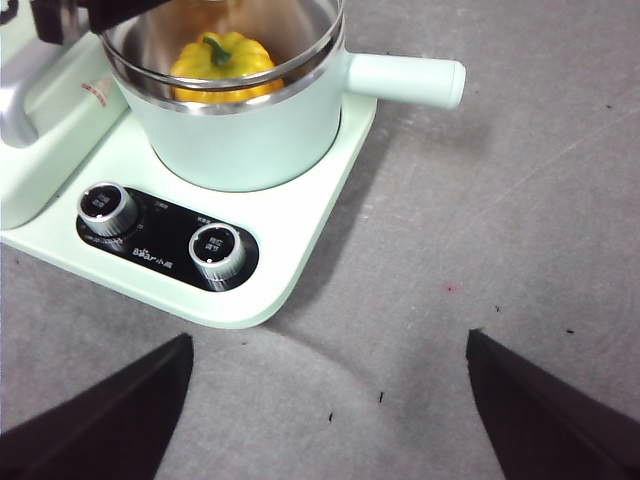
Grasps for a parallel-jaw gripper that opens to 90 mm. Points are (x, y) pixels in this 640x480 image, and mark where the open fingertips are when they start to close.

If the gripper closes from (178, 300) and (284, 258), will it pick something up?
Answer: No

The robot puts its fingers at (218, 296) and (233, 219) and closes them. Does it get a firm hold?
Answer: Yes

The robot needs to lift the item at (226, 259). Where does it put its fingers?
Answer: [[169, 278], [270, 233]]

